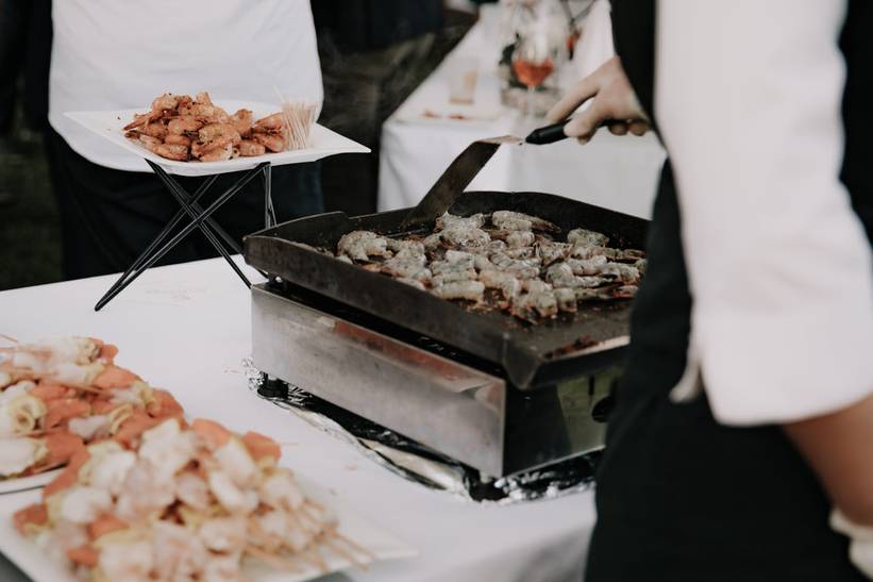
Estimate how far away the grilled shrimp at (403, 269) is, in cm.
229.3
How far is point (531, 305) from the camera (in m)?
2.218
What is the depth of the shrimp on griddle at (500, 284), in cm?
227.5
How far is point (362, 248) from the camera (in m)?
2.365
